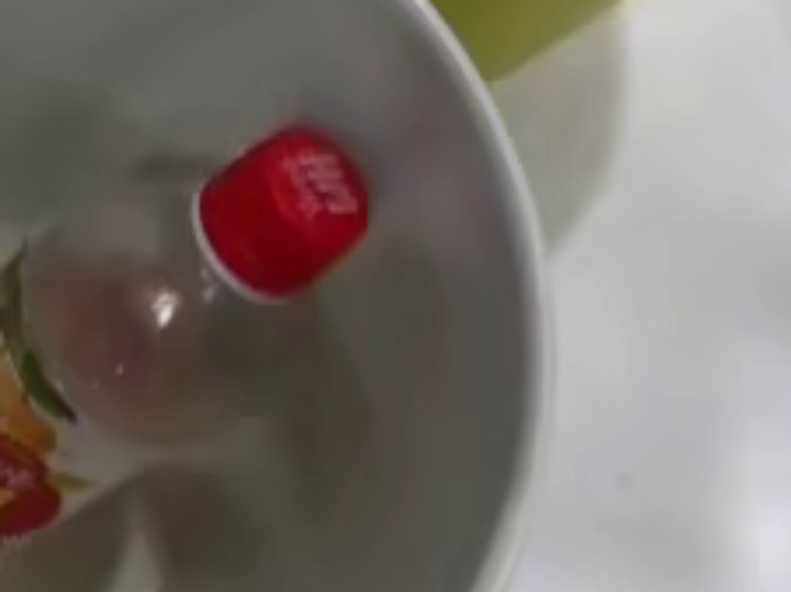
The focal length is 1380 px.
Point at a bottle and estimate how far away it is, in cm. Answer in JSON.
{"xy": [106, 341], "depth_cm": 31.7}
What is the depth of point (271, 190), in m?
0.304
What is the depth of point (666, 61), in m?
0.550
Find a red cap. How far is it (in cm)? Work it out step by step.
Location: (281, 215)
Opposite edges: (218, 261), (350, 163)
Apparent span = √((350 - 218)² + (261 - 163)²) = 164 px
Actual span ≈ 3.7 cm
Distance from the camera = focal length × actual span / apparent span = 1380 × 3.7 / 164 = 31.1 cm
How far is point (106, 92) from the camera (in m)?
0.366
